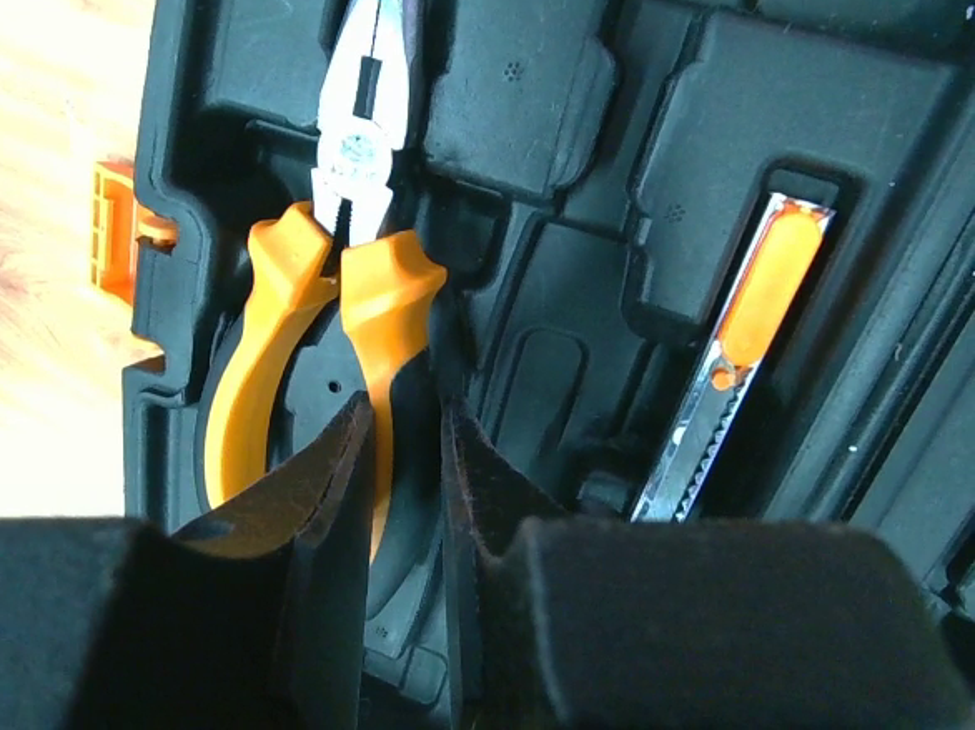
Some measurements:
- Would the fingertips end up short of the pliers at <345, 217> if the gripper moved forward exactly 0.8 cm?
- yes
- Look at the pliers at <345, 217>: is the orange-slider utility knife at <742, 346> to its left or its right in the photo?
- right
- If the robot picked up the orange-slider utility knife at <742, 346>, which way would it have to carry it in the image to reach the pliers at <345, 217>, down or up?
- up
